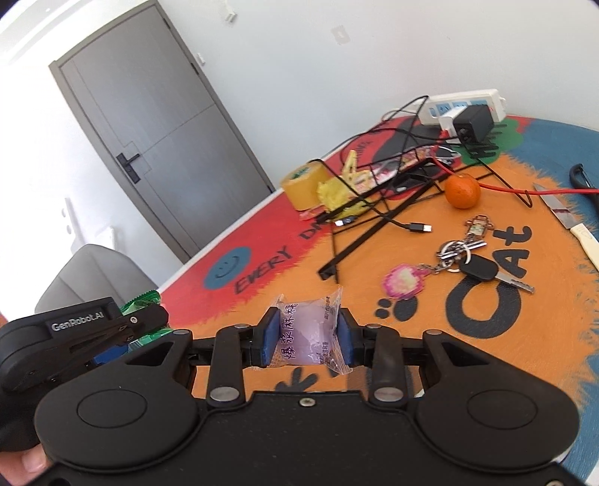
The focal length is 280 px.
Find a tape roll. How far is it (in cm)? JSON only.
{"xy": [300, 184], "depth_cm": 43.3}
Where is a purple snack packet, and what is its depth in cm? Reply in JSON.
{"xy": [309, 323], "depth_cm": 12.8}
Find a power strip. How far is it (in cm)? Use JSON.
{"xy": [437, 105], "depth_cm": 42.7}
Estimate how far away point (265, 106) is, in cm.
126.8
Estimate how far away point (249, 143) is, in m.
1.84
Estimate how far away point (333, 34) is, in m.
0.62
